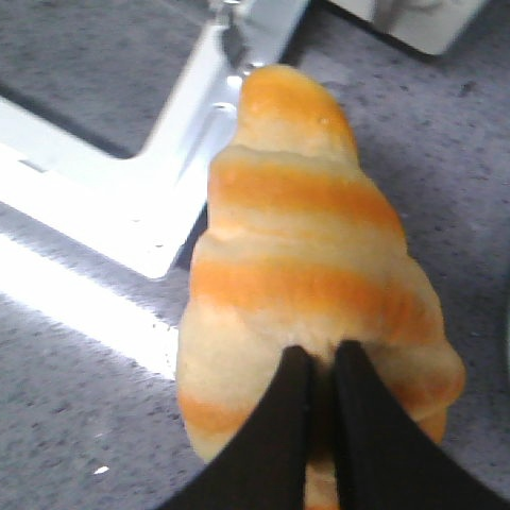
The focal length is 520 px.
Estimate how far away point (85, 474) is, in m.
0.250
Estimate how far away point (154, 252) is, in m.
0.228
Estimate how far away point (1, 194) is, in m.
0.220
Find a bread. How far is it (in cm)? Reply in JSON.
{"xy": [303, 262], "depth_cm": 11.7}
